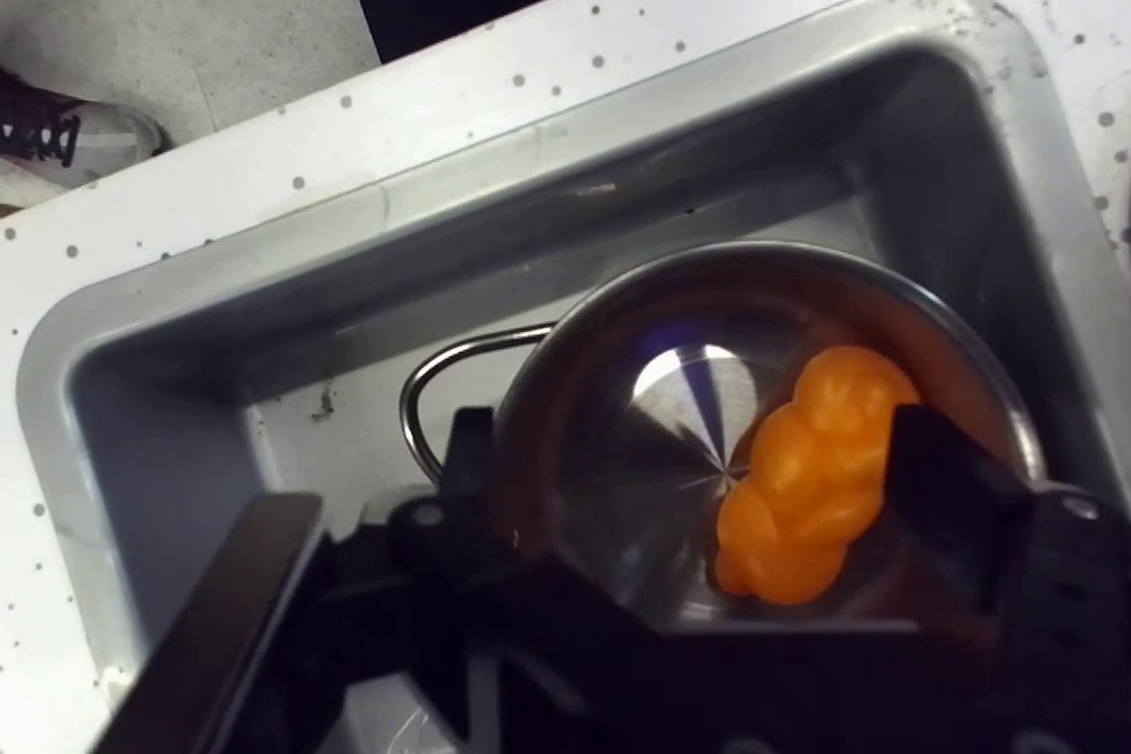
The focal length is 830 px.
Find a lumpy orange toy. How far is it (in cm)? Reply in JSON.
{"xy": [813, 484], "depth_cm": 18.6}
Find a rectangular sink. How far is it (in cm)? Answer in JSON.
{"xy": [468, 186], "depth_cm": 19.7}
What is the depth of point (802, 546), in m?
0.188
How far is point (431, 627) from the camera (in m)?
0.116
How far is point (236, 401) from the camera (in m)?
0.271
